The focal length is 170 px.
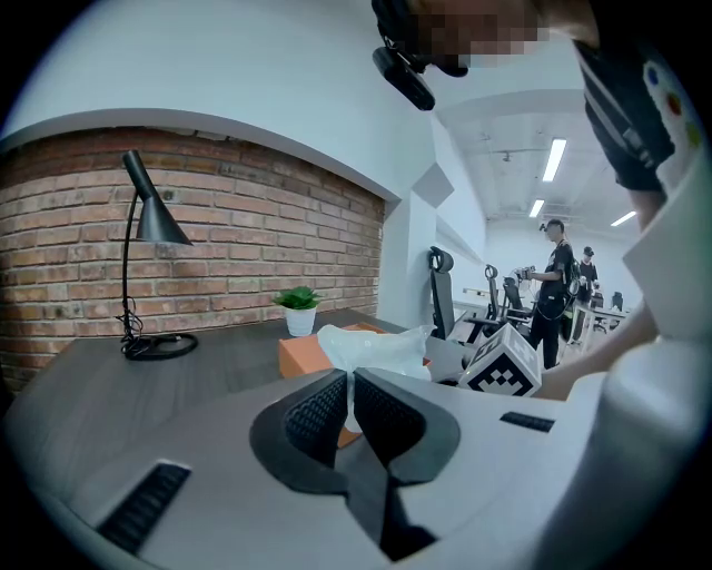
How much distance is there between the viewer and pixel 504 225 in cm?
403.0

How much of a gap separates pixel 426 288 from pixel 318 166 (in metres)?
1.031

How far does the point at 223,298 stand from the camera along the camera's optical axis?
507mm

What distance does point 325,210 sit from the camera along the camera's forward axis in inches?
29.80

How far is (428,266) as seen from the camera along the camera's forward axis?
1152 mm

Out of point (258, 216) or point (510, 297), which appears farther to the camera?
point (510, 297)

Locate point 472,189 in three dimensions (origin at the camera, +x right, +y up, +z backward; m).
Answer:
(2.368, 1.899, -2.715)

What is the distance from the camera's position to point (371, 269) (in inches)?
41.15

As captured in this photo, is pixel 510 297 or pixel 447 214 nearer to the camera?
pixel 447 214

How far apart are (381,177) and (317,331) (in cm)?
81.2

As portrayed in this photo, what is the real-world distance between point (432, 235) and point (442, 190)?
0.329 meters

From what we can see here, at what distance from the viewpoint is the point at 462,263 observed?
3.028 meters

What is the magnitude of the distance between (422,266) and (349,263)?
513 mm

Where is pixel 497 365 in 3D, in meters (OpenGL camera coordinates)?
(0.145, -0.083, -0.130)

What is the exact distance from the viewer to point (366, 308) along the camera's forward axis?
106.0 cm

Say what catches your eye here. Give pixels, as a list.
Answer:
- black desk lamp (151, 224)

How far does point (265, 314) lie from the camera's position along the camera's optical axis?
0.624 m

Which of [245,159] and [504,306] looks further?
[504,306]
